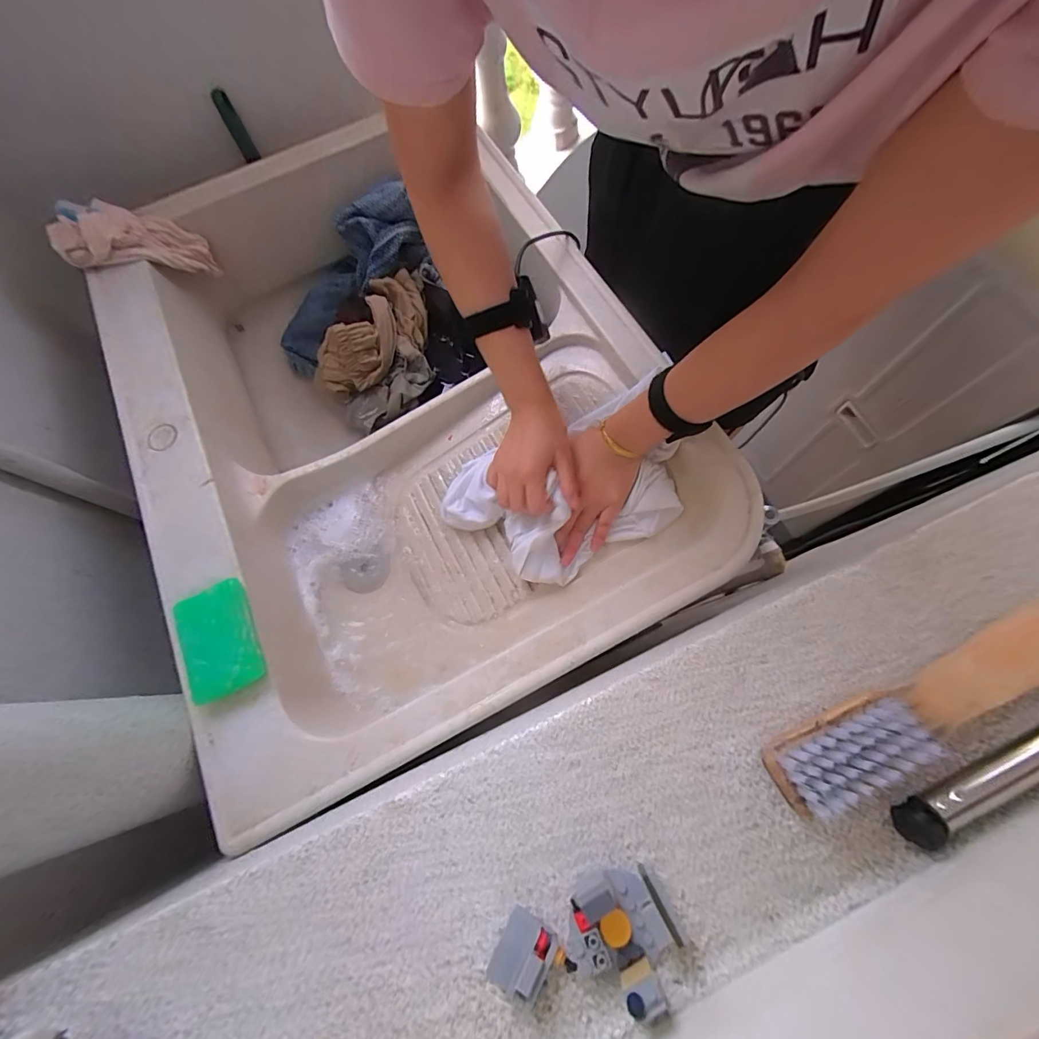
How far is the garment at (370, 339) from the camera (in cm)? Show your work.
Edges: (315, 374), (425, 307)
Physical size across the line of sight ≈ 19.9 cm
Size in pixels = sqrt((425 - 315)^2 + (374 - 307)^2) = 129 px
Focal length ≈ 440 px
Distance = focal length * physical size / size in pixels = 440 * 19.9 / 129 = 67.9 cm
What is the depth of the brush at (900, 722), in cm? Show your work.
Edges: (776, 787), (1038, 644)
Physical size across the line of sight ≈ 16.5 cm
Size in pixels = sqrt((1038 - 776)^2 + (787 - 644)^2) = 298 px
Distance = focal length * physical size / size in pixels = 440 * 16.5 / 298 = 24.4 cm
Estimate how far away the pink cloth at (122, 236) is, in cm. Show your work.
Edges: (47, 237), (207, 241)
Physical size across the line of sight ≈ 22.6 cm
Size in pixels = sqrt((207 - 47)^2 + (241 - 237)^2) = 160 px
Distance = focal length * physical size / size in pixels = 440 * 22.6 / 160 = 62.1 cm
